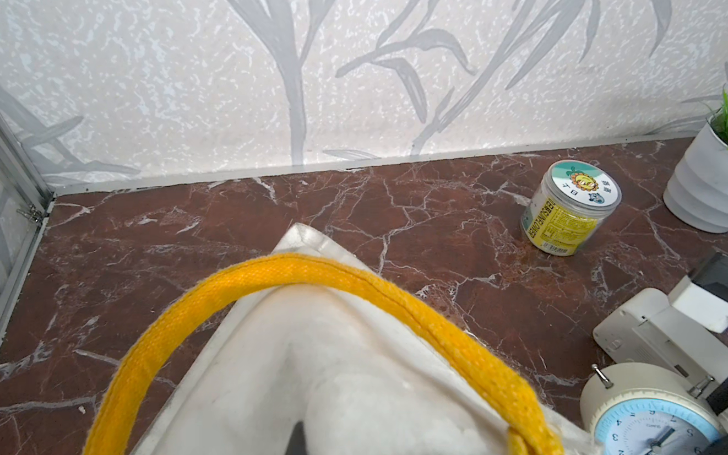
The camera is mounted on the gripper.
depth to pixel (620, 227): 575mm
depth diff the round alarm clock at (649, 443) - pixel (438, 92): -283mm
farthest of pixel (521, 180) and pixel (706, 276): Pixel (521, 180)
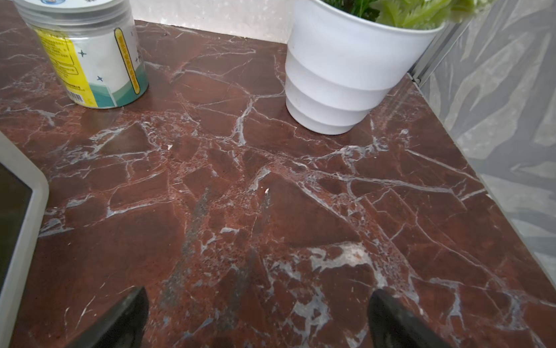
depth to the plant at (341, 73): 195mm
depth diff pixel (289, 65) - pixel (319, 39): 47mm
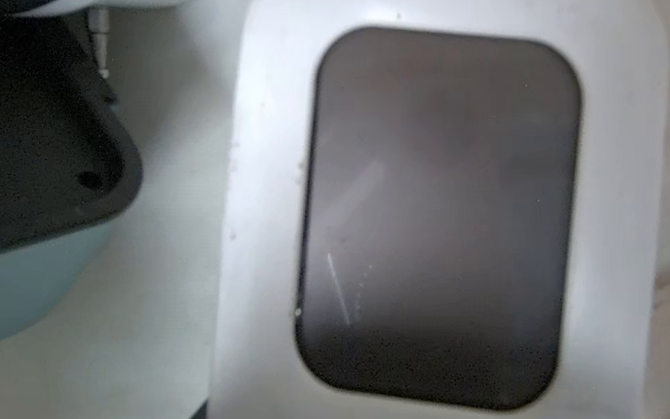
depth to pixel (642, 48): 61mm
